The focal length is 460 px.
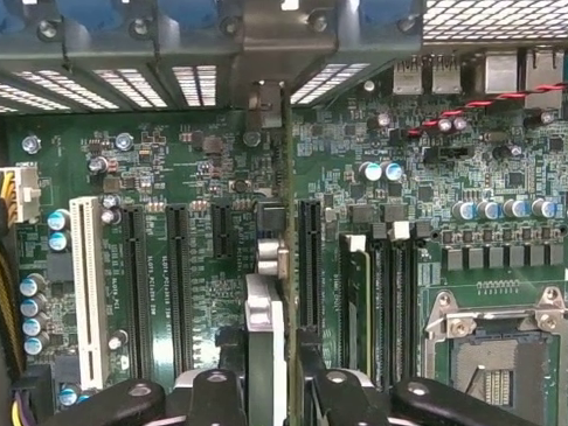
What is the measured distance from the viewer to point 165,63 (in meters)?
0.113

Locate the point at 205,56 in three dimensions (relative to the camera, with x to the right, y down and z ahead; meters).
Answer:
(-0.019, -0.038, 0.108)

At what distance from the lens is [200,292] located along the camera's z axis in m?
0.219

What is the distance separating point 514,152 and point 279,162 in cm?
11.2

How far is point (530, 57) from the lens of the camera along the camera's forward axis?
0.198 meters

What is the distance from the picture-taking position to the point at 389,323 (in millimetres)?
232

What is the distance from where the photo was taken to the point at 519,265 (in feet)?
0.772

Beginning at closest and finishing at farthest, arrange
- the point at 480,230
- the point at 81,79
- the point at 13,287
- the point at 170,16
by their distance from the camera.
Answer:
the point at 170,16 → the point at 81,79 → the point at 13,287 → the point at 480,230

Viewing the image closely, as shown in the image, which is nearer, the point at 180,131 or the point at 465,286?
the point at 180,131

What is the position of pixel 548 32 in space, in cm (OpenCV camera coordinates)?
(10.0, -6.9, 17.9)

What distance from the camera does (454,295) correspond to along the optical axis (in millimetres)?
237

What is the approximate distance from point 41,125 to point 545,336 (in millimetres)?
268

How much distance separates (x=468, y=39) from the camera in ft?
0.606

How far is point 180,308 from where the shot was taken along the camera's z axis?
218 millimetres

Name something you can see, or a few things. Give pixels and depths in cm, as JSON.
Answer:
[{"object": "gpu", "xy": [265, 349], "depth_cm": 13.2}, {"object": "green motherboard", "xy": [191, 180], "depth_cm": 21.4}]

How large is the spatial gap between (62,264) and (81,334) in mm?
33

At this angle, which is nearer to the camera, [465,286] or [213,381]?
[213,381]
